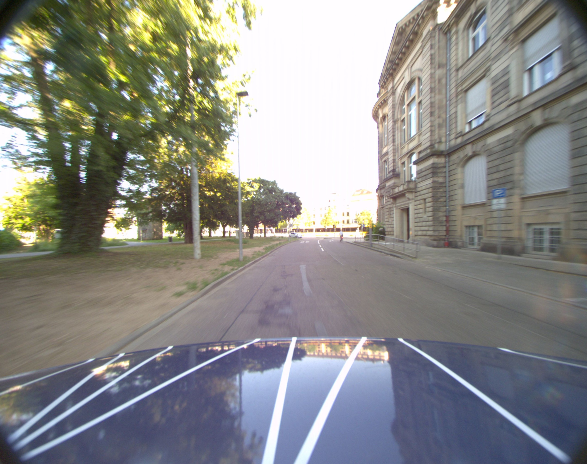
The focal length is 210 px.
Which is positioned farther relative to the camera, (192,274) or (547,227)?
(547,227)

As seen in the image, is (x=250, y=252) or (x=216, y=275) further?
(x=250, y=252)

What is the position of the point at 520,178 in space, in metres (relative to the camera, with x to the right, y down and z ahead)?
(10.92, -2.67, 9.96)

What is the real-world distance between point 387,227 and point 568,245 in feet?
45.6

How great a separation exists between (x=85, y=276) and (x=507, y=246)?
705 inches

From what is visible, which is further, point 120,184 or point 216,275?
point 120,184

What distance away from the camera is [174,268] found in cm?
865

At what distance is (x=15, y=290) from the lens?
5.34 m

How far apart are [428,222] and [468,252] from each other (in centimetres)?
325

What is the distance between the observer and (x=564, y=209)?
8.40 meters

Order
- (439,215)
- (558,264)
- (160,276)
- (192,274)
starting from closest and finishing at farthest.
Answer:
(160,276) → (192,274) → (558,264) → (439,215)

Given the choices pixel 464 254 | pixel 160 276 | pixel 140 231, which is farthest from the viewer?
pixel 140 231

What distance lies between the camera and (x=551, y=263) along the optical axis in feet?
28.0

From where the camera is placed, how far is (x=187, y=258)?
1138 centimetres

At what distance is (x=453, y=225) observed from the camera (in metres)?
14.1

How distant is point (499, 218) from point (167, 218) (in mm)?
27254

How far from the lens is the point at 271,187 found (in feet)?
107

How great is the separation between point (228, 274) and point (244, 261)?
3.42 m

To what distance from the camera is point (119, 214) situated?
36.1ft

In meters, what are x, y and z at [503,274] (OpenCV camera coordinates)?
(7.76, 1.48, 7.64)

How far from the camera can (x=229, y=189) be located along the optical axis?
68.0 feet

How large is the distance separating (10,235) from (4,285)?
21.5 metres

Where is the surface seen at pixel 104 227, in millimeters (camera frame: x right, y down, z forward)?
(-8424, -313, 9149)
